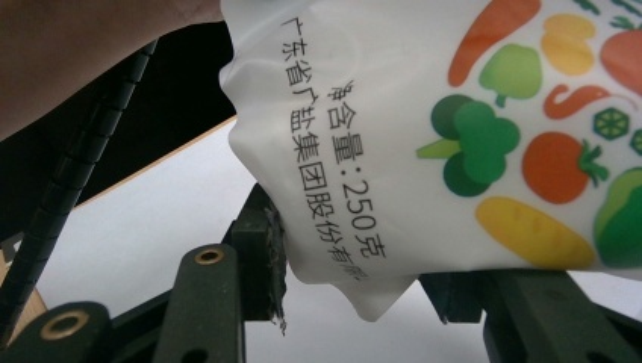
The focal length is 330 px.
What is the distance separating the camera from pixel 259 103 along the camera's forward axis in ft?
0.242

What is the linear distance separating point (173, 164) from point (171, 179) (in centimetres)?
3.4

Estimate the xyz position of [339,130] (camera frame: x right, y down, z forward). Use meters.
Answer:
(0.004, -0.010, 0.065)

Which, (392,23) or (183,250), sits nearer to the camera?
(392,23)

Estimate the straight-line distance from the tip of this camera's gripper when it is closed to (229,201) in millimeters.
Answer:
205

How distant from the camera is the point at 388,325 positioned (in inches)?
7.07

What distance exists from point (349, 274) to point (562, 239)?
4.3 cm

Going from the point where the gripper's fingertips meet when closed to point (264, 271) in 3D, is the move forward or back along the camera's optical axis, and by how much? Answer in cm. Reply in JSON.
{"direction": "back", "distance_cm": 3.7}

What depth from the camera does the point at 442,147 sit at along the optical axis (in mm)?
61

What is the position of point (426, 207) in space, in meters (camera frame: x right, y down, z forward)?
(0.021, 0.005, 0.064)

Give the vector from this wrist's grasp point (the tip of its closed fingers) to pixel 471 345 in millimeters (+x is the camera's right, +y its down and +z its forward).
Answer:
(67, 76, 51)

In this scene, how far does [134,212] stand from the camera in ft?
1.019

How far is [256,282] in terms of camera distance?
0.076 m

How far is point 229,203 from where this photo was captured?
0.294m

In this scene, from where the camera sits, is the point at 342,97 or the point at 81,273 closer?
the point at 342,97

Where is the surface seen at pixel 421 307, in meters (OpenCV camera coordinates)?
(0.057, 0.071, 0.184)

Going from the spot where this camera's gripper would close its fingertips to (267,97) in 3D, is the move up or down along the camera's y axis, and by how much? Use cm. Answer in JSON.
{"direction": "up", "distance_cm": 2.5}

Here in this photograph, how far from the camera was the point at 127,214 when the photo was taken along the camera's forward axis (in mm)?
311

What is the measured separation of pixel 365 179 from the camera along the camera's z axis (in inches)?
2.56

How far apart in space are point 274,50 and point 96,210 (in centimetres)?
33.4

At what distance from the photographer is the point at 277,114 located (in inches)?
2.80

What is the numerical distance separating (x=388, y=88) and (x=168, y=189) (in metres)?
0.319

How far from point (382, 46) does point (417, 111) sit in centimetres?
1.5

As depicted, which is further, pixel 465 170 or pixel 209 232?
pixel 209 232

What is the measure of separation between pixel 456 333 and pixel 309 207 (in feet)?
0.470
